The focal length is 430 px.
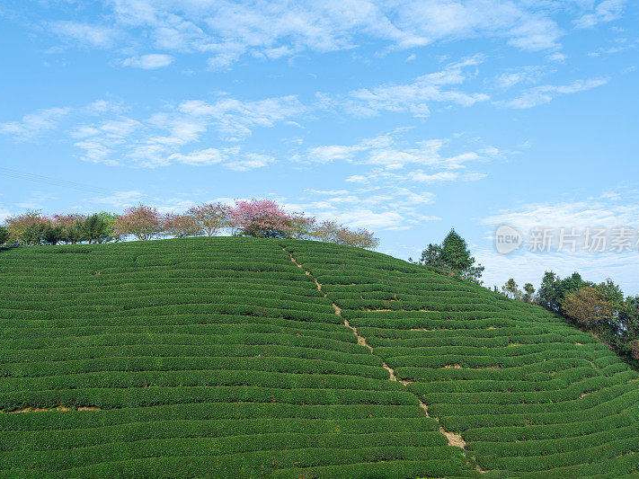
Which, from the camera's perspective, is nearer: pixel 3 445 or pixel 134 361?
pixel 3 445

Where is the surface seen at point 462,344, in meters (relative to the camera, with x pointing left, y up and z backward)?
(-8.81, -6.49, -26.20)

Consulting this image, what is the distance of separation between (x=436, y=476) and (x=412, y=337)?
10525mm

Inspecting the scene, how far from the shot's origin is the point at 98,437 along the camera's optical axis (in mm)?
15325

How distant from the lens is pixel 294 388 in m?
19.1

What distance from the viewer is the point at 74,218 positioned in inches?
2218

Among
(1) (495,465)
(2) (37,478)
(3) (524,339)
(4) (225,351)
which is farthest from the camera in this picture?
(3) (524,339)

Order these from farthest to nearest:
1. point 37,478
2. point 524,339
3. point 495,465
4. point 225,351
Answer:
point 524,339, point 225,351, point 495,465, point 37,478

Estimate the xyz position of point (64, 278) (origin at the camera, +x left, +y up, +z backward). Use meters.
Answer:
(16.50, -2.52, -28.54)

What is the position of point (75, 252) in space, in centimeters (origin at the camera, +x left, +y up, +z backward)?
(1888, -100, -3420)

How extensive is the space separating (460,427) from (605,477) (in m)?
6.29

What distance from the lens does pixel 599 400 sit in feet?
80.7

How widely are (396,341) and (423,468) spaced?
956cm

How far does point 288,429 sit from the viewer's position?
16.8 m

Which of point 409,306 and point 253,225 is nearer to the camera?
point 409,306

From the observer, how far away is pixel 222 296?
26.3 m

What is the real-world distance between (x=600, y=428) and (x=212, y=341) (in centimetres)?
2033

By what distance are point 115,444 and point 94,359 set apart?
17.5ft

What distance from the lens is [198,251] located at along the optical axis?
1362 inches

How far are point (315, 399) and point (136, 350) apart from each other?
8.48 m

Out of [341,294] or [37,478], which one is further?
[341,294]

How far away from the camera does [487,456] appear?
693 inches

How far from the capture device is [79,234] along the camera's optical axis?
139ft
